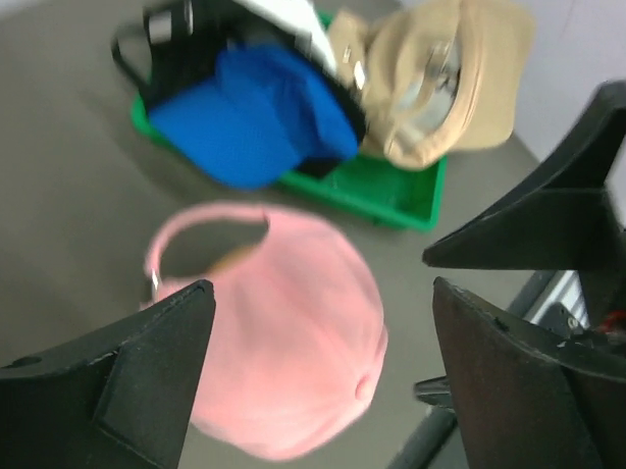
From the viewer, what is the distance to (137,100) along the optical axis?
42.6 cm

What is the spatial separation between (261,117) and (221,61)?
3.63 inches

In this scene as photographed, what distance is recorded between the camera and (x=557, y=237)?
0.194 metres

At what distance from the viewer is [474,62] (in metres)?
0.508

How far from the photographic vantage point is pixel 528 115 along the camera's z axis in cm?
65.5

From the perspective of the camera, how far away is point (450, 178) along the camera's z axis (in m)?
0.593

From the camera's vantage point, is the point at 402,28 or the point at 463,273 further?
the point at 463,273

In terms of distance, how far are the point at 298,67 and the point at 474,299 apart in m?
0.342

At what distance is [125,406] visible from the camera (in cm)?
8.5

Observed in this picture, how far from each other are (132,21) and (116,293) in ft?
1.138

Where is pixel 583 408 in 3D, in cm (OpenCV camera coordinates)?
(4.3, 2.7, 6.1)

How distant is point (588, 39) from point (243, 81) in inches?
18.57

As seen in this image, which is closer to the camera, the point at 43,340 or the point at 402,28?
the point at 43,340

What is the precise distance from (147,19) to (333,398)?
1.217ft

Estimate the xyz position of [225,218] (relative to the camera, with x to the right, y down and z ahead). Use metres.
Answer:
(-0.105, -0.019, 0.484)

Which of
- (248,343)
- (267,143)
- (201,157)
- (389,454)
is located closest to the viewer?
(248,343)

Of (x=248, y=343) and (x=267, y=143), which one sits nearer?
(x=248, y=343)

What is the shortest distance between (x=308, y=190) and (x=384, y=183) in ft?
0.442

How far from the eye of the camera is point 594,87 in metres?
0.559

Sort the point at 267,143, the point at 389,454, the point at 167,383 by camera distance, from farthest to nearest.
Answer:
the point at 389,454, the point at 267,143, the point at 167,383

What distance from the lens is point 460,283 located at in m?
0.555

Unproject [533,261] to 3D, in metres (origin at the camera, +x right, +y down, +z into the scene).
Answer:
(0.118, 0.014, 0.210)

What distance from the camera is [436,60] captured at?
0.476 meters
